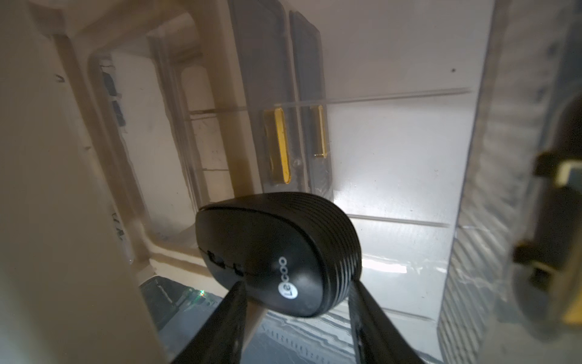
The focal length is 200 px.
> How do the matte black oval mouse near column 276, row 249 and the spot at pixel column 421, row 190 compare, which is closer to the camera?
Going with the matte black oval mouse near column 276, row 249.
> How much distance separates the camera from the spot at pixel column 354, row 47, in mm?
Close to 216 millimetres.
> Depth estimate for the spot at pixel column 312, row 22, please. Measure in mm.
About 225 millimetres.
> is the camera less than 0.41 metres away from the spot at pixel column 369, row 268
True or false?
True
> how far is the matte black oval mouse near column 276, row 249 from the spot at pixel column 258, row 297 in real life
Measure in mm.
Around 35 millimetres.
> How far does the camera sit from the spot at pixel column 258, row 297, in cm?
That's 12.0 centimetres.
